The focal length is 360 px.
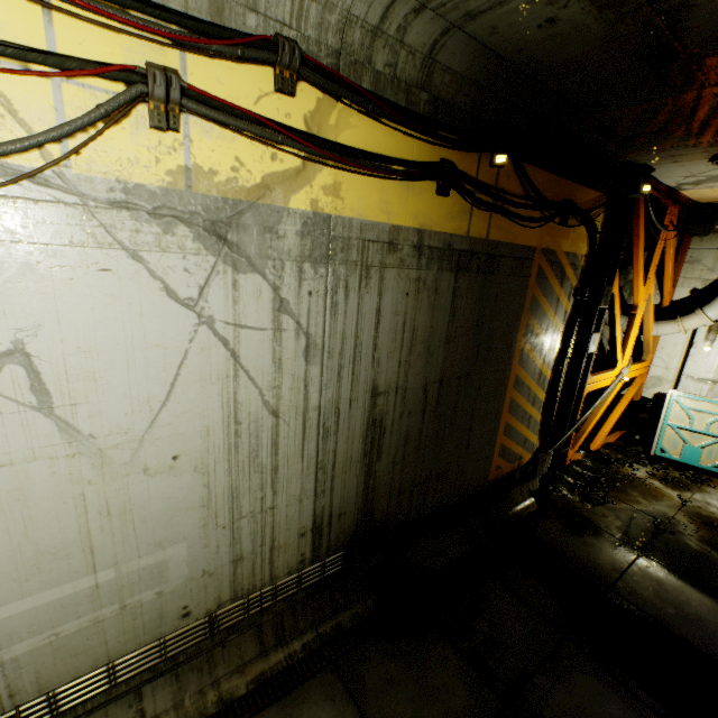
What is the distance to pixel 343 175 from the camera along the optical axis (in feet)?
11.8

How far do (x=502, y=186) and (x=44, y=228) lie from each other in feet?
16.7

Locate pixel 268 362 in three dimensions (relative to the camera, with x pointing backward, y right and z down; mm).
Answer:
(-3670, -923, 40)

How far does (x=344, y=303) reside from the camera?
4.01 meters

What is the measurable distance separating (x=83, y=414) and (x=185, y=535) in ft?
5.34

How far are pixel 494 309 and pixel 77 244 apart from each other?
517 cm

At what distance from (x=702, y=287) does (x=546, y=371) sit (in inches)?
276

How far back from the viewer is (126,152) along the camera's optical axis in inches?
102

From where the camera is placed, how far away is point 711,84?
403 centimetres

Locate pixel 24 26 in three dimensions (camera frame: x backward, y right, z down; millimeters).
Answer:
(-2152, -2008, -1994)

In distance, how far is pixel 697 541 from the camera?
7.30m

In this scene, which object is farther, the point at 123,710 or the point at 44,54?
the point at 123,710

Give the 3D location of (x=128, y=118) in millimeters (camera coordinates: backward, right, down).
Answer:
(-2537, -1629, -1701)

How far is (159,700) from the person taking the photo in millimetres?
3910

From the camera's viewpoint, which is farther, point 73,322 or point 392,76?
point 392,76

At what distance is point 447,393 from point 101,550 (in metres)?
4.50

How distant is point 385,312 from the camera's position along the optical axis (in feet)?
14.4

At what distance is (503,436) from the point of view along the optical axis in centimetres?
695

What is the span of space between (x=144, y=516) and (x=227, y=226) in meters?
2.77

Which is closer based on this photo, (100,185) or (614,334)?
(100,185)

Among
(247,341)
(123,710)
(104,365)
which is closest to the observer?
(104,365)

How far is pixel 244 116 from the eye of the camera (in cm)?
288

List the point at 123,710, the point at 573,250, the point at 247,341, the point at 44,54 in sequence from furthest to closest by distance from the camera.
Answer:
the point at 573,250
the point at 123,710
the point at 247,341
the point at 44,54
